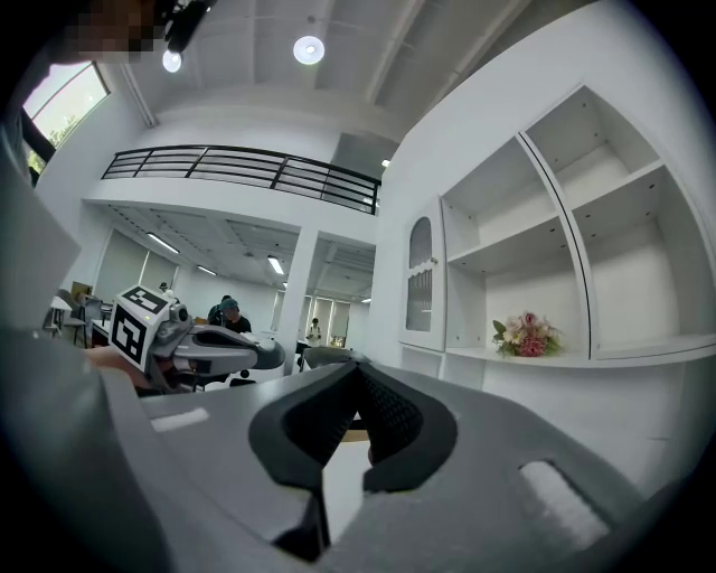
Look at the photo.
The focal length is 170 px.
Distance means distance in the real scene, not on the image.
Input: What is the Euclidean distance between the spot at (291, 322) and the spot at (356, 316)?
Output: roughly 3.84 m
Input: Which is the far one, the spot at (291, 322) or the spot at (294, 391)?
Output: the spot at (291, 322)
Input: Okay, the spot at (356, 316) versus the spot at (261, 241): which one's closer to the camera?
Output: the spot at (261, 241)
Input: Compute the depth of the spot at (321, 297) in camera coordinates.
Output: roughly 5.32 m
